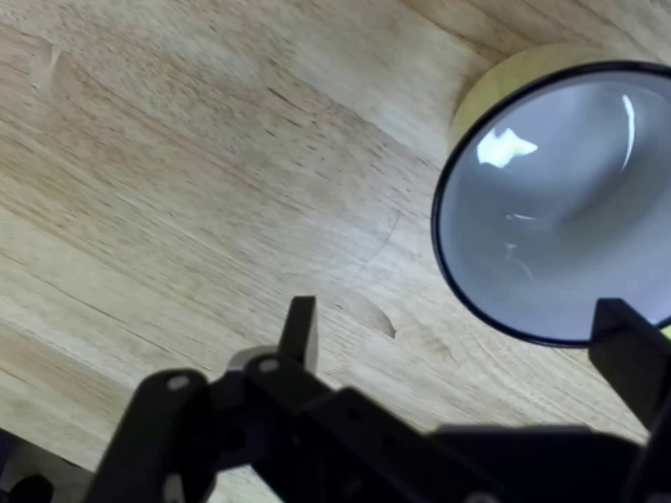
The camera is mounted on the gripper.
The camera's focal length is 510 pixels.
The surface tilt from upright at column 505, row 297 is 3 degrees.
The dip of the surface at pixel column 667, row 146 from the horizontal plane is 86 degrees.
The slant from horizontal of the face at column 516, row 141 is 1 degree.
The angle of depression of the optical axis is 58 degrees.
